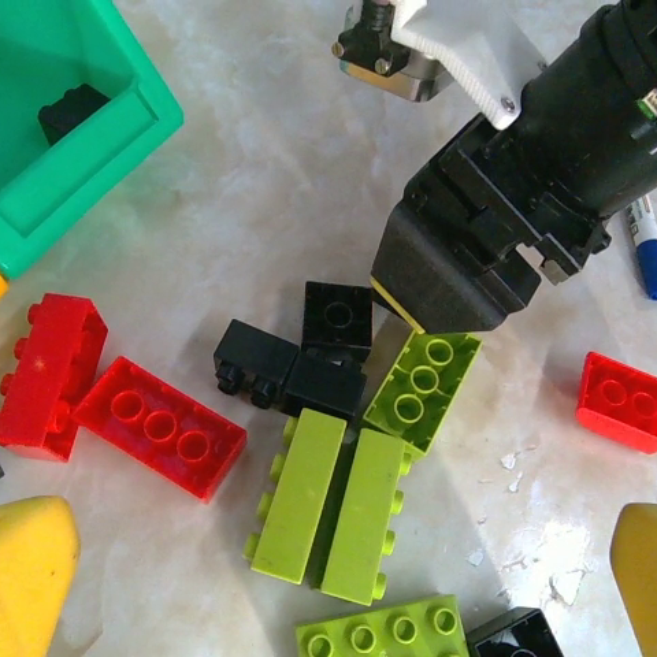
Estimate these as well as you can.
Question: Work out how far left or right the black brick at (x=75, y=110) is from the claw. Measure in inches.
Answer: 5.2 to the left

Question: Along the gripper's pointing direction, how far is the fingertip plane from the black brick at (x=75, y=110) (inches)?
Answer: 8.4

